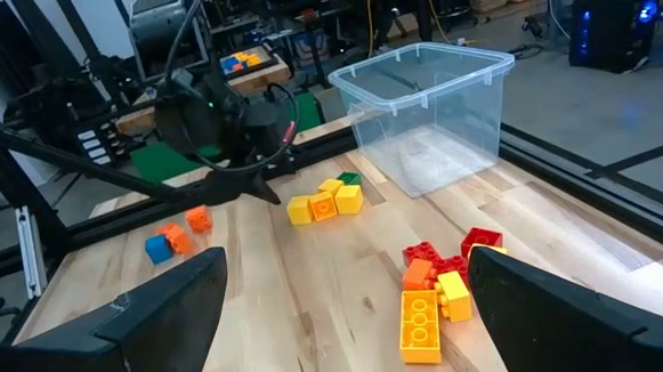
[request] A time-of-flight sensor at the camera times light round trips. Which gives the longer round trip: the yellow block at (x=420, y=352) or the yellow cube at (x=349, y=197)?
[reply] the yellow cube
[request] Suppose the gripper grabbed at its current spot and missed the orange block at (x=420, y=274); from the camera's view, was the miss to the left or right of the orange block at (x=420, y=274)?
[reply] left
